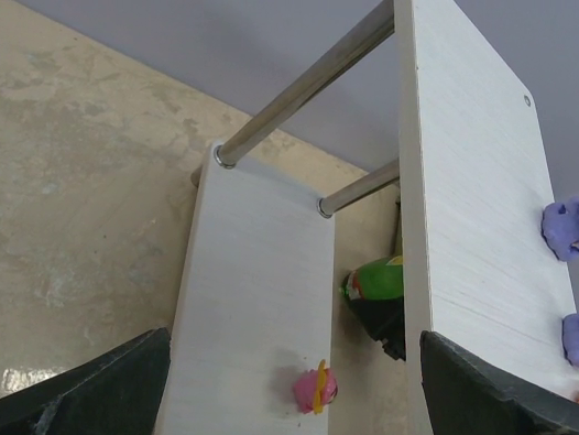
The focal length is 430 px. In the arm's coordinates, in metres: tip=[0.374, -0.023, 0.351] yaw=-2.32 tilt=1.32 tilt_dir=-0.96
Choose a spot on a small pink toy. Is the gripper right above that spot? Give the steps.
Small pink toy: pixel (315, 388)
Where the gripper would land: (64, 408)
Gap right in the picture ≈ 0.210 m
Gap up in the picture ≈ 0.026 m
Picture right, in the arm's axes = (cos(yaw), sin(yaw)) = (cos(-2.32), sin(-2.32)) = (-0.681, -0.732)
Picture up, in the arm's axes = (-sin(yaw), cos(yaw)) = (0.732, -0.681)
Move = gap right × picture right + gap up × picture up = 0.210 × (-0.681, -0.732) + 0.026 × (0.732, -0.681) = (-0.124, -0.171) m
New position = tip + move = (0.374, -0.023) + (-0.124, -0.171) = (0.250, -0.194) m
Distance to move = √((-0.124)² + (-0.171)²) = 0.211 m
Lined up (within 0.02 m)? 0.211 ≥ 0.02, so no
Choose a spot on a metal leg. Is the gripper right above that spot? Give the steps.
Metal leg: pixel (386, 175)
Where the gripper would land: (64, 408)
Gap right in the picture ≈ 0.249 m
Gap up in the picture ≈ 0.263 m
Picture right, in the arm's axes = (cos(yaw), sin(yaw)) = (cos(-2.32), sin(-2.32)) = (-0.681, -0.732)
Picture up, in the arm's axes = (-sin(yaw), cos(yaw)) = (0.732, -0.681)
Move = gap right × picture right + gap up × picture up = 0.249 × (-0.681, -0.732) + 0.263 × (0.732, -0.681) = (0.023, -0.361) m
New position = tip + move = (0.374, -0.023) + (0.023, -0.361) = (0.397, -0.384) m
Distance to move = √(0.023² + (-0.361)²) = 0.362 m
Lined up (within 0.02 m)? 0.362 ≥ 0.02, so no
